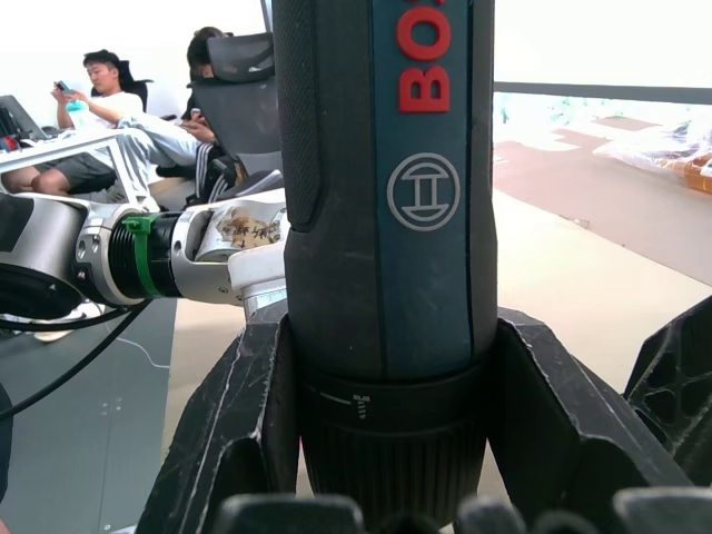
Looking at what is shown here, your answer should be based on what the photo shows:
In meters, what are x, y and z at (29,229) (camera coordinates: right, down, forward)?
(-0.195, -0.020, 0.257)

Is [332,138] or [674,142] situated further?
[674,142]

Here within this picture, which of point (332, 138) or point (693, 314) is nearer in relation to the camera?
point (332, 138)

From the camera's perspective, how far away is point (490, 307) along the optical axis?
7.2 centimetres

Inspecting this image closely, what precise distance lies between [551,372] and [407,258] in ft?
0.088

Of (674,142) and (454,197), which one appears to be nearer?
(454,197)

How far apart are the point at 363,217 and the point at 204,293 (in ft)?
0.738

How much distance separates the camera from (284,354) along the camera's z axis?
0.073 metres

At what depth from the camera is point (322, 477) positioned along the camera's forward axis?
83 mm

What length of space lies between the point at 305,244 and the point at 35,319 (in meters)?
0.318

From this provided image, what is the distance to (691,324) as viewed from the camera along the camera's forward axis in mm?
90

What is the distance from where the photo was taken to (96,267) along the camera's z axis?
0.874ft

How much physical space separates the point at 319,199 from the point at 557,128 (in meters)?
0.903

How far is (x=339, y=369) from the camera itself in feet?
0.232

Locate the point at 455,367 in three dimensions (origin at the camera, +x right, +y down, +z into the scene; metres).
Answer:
(0.016, 0.017, 0.070)

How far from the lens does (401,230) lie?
0.063 metres

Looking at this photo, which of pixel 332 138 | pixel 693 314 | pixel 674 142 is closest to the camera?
pixel 332 138

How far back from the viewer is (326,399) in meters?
0.073

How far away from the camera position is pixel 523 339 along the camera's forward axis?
0.071m

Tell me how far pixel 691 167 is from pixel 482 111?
0.540 meters

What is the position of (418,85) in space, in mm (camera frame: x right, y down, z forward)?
(9, -25, 60)

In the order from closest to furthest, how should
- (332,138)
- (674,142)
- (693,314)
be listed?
(332,138) → (693,314) → (674,142)

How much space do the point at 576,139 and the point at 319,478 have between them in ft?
2.631
